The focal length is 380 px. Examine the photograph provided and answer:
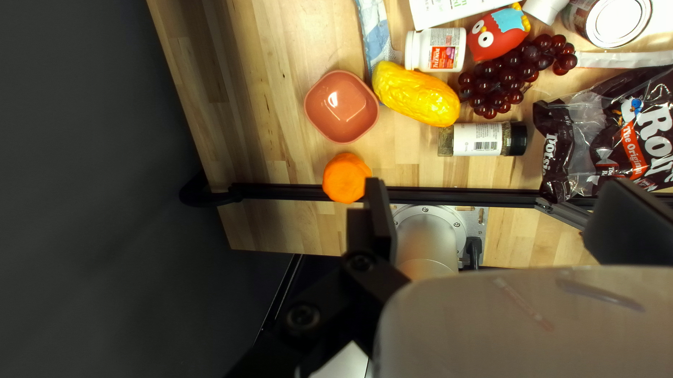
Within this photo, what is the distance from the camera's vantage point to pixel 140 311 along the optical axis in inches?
21.95

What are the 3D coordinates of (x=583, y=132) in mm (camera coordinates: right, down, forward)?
(288, -71, 433)

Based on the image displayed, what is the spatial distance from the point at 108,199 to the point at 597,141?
62.2 centimetres

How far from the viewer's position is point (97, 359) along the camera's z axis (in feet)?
1.608

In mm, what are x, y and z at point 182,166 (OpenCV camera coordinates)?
(-266, -48, 643)

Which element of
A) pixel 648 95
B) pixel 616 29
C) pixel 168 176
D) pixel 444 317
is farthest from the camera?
pixel 168 176

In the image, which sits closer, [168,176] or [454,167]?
[454,167]

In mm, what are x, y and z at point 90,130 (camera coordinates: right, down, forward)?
(-313, -81, 475)

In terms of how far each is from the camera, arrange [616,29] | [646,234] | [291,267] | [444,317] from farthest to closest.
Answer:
[291,267] → [616,29] → [646,234] → [444,317]

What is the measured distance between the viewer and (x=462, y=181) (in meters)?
0.554

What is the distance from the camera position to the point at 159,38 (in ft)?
1.879

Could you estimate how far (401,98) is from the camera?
1.502ft

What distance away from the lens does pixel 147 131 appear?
0.565 metres

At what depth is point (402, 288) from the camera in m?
0.083

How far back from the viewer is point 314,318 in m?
0.091

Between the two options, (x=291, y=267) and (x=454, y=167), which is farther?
(x=291, y=267)

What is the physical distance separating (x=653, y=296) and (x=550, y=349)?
0.027 m

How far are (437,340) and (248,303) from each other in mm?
862

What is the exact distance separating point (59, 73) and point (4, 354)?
31.1 cm

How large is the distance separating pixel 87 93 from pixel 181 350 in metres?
0.438

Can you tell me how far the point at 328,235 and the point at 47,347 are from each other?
412 millimetres

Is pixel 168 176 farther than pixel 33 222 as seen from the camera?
Yes

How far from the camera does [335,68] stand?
0.504 m
